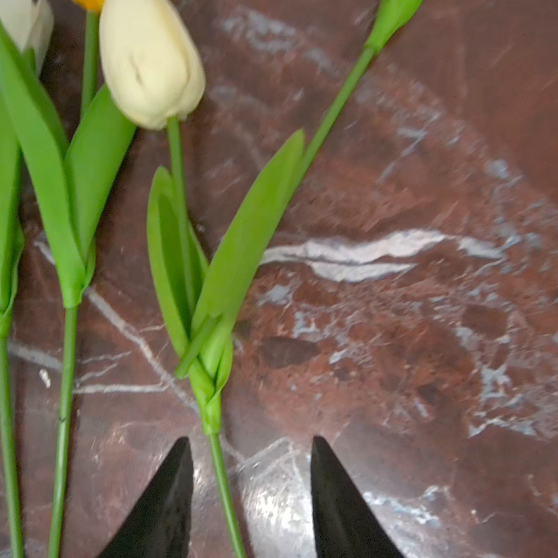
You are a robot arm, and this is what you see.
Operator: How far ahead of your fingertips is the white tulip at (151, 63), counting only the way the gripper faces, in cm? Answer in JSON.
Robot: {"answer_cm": 7.5}
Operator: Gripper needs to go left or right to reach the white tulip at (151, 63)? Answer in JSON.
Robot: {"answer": "left"}
